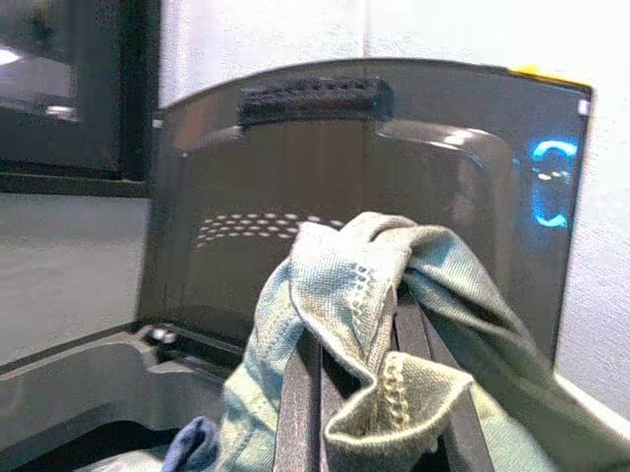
**Kindly provide the distance between the surface at (604, 293) and the surface at (127, 325). Answer in a sentence.**
The distance separating the surface at (604, 293) and the surface at (127, 325) is roughly 20.2 inches.

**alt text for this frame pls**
Gripper holding a pale fabric item by an open hamper

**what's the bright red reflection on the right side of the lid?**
It's blue, not red.

**Between the surface at (280, 147) and the cloth at (344, 285), how far is it? Answer in a sentence.**
Between the cloth at (344, 285) and the surface at (280, 147), the distance is 13.0 inches.

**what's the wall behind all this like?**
Pale and plain, whitish.

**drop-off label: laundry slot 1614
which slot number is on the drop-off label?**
The label says slot 1614.

**What depth would a depth sensor at the camera report for the cloth at (344, 285)? Answer in a sentence.**
Along the camera's viewing axis, the cloth at (344, 285) is 3.1 inches out.

**I want to know how far the surface at (124, 179) is from the camera. Answer in a sentence.**
In this image, the depth of the surface at (124, 179) is roughly 24.7 inches.

